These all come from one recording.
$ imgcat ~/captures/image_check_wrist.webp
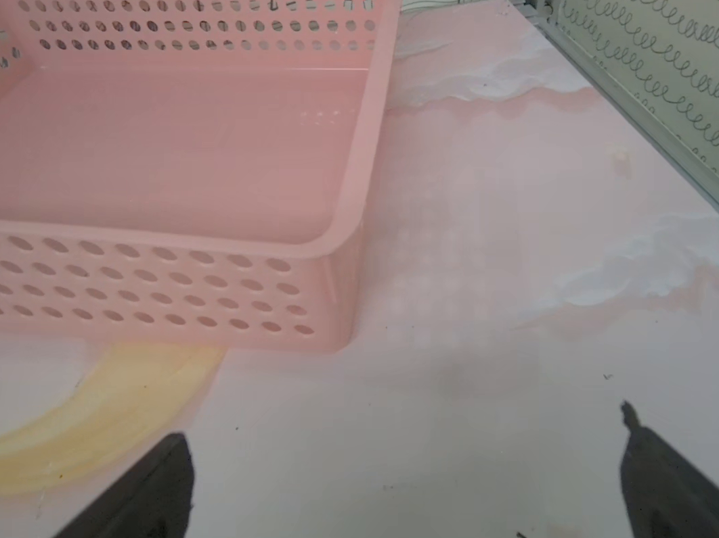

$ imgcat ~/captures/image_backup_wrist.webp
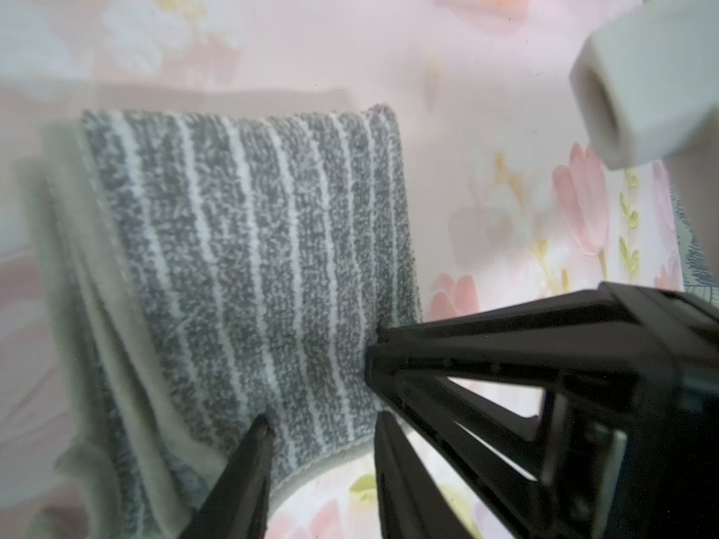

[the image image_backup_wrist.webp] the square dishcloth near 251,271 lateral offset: Left 2.4 cm.
